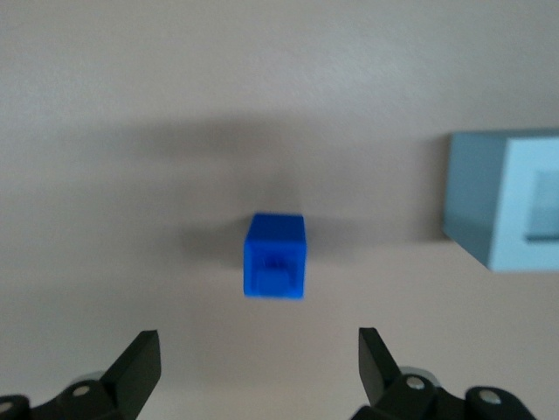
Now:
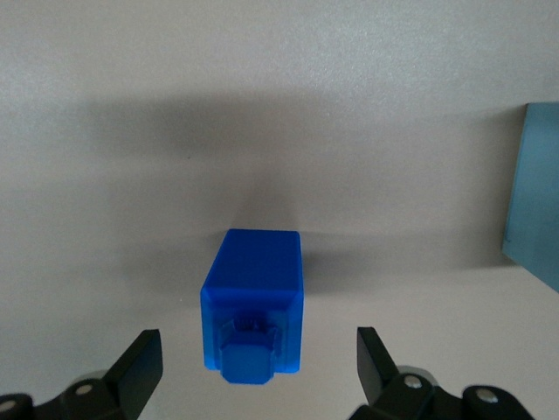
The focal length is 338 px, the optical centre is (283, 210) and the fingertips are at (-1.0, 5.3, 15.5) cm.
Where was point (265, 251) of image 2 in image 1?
[281, 225]
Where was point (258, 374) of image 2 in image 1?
[279, 291]
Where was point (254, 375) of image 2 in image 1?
[276, 292]
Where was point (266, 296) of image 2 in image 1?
[284, 246]
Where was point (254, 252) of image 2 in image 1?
[274, 225]
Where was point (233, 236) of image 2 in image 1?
[259, 216]
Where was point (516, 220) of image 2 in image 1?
[450, 210]
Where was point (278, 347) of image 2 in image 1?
[290, 279]
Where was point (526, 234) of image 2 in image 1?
[457, 221]
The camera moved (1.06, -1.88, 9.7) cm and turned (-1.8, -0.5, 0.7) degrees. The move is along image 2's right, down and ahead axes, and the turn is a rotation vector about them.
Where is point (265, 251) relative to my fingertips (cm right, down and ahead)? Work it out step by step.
In image 1: (281, 225)
Lens distortion: small
Corrected for the turn = (281, 225) rotated by (1.8, 0.5, -0.7) degrees = (284, 214)
Disparity in y = 214 - 251 = -37 px
Pixels from centre = 214 - 210 = 4 px
Depth = (focal length · move down - pixels from centre · move ahead) / disparity = (338 · (-1.88) - 4 · 9.7) / (-37) = (-635.44 - 38.8) / (-37) = -674.24 / (-37) = 18.2 cm
Right of the camera = (x - centre x) · depth / focal length = (265 - 283) · 18.2 / 338 = -1.0 cm
Down from the camera = (y - centre y) · depth / focal length = (251 - 210) · 18.2 / 338 = 2.2 cm
From the fingertips = (right, down, depth) - fingertips = (-1.0, 2.2, 18.2) - (-1.0, 5.3, 15.5) = (0.0, -3.1, 2.7) cm
Between the fingers? no
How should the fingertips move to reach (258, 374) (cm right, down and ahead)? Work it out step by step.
In image 1: (279, 291)
Lens distortion: small
Corrected for the turn = (279, 291) rotated by (1.8, 0.5, -0.7) degrees = (283, 280)
Disparity in y = 280 - 374 = -94 px
Pixels from centre = 280 - 210 = 70 px
Depth = (focal length · move down - pixels from centre · move ahead) / disparity = (338 · (-1.88) - 70 · 9.7) / (-94) = (-635.44 - 679) / (-94) = -1314.44 / (-94) = 14.0 cm
Right of the camera = (x - centre x) · depth / focal length = (258 - 283) · 14.0 / 338 = -1.0 cm
Down from the camera = (y - centre y) · depth / focal length = (374 - 210) · 14.0 / 338 = 6.8 cm
From the fingertips = (right, down, depth) - fingertips = (-1.0, 6.8, 14.0) - (-1.0, 5.3, 15.5) = (0.0, 1.5, -1.5) cm
Between the fingers? maybe
